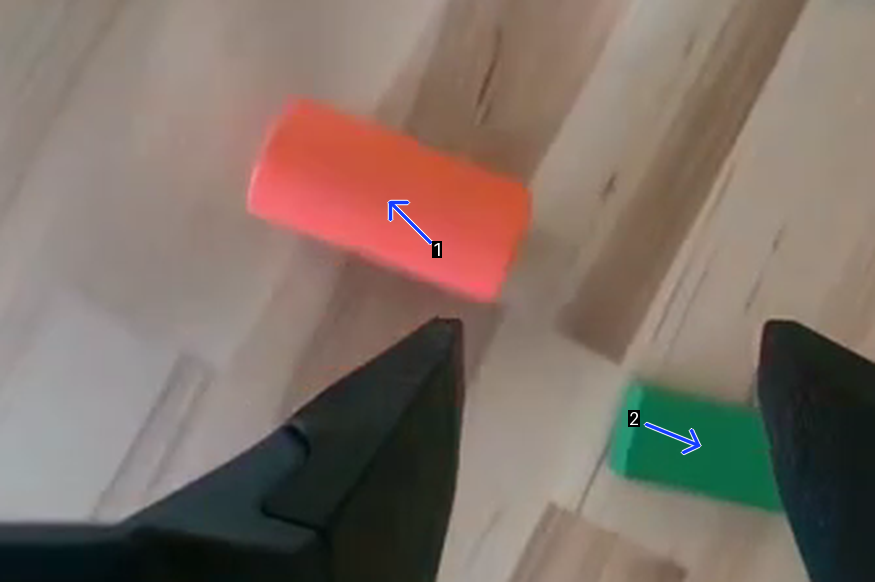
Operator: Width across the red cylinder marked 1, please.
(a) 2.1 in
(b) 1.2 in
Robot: (b)
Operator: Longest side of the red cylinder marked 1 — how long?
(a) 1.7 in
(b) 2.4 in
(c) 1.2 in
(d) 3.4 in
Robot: (b)
